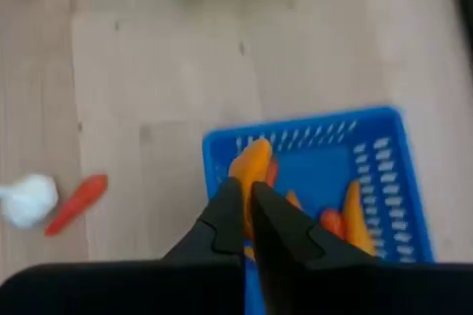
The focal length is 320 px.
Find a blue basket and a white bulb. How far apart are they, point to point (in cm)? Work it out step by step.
Blue basket: pixel (338, 148), depth ≈ 22.8 cm
White bulb: pixel (28, 197), depth ≈ 21.3 cm
Gap across the image ≈ 21.4 cm
Depth gap = 22.8 - 21.3 = 1.5 cm
Straight-line distance = sqrt(gap across the image^2 + depth gap^2) = sqrt(21.4^2 + 1.5^2) = 21.5 cm
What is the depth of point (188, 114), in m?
0.243
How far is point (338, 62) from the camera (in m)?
0.242
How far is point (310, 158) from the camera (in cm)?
22.9
